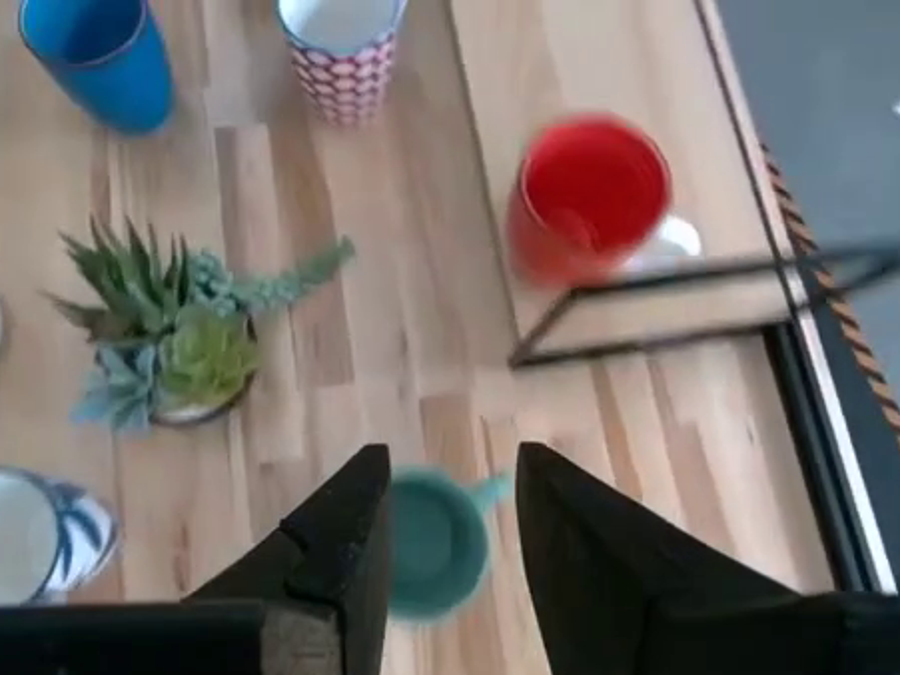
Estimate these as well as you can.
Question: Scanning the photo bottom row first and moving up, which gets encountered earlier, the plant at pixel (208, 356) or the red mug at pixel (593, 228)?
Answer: the plant

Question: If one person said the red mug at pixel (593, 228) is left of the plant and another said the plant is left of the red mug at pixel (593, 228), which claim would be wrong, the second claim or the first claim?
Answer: the first claim

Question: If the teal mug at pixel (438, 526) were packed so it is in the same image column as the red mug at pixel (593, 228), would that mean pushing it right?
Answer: yes

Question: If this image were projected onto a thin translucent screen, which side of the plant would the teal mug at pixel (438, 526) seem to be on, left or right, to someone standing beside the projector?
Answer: right

